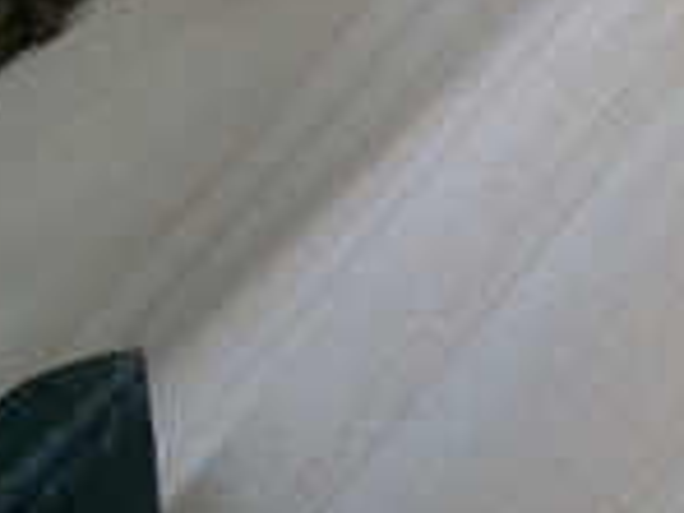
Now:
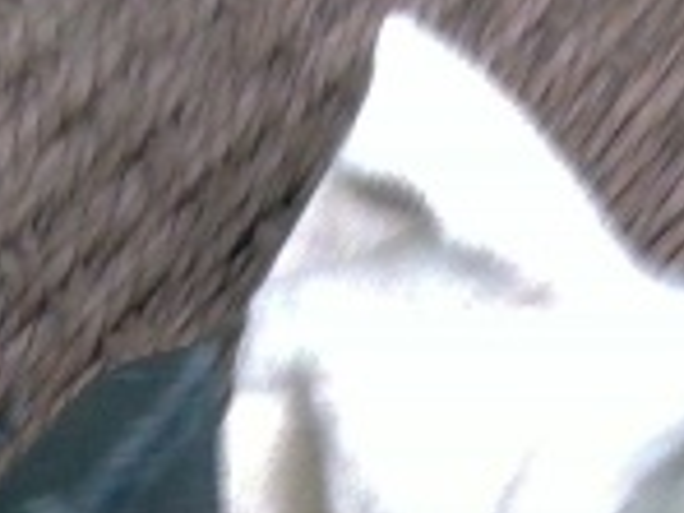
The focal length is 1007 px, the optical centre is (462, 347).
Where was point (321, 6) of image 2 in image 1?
out of view
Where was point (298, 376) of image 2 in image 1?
out of view
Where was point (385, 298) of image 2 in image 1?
out of view
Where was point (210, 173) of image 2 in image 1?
out of view
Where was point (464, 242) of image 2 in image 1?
out of view
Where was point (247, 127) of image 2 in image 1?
out of view
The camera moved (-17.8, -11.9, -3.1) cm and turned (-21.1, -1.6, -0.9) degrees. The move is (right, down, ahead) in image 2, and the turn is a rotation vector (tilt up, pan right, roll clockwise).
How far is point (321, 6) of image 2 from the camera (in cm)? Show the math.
In image 1: out of view, so can't triangulate
Depth by eye ≈ 15.8 cm
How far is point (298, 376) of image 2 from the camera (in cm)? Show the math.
In image 1: out of view, so can't triangulate
Depth by eye ≈ 13.9 cm
